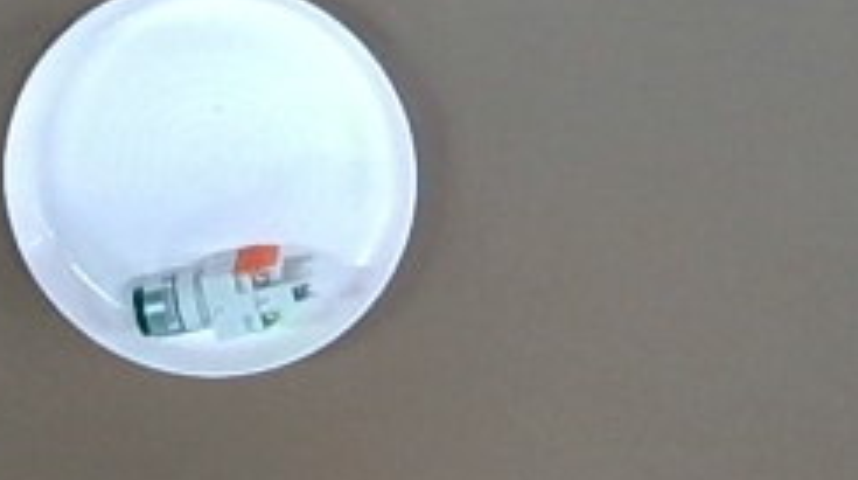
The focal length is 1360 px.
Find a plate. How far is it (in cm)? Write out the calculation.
Position in the image: (211, 120)
Edge pixels: (5, 176), (414, 176)
Apparent size = 414 - 5 = 409 px
Real size: about 18.6 cm
Distance from the camera = focal length * real size / apparent size = 1360 * 18.6 / 409 = 61.8 cm
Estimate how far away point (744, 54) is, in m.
0.615
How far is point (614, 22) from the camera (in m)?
0.613
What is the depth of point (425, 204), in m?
0.630
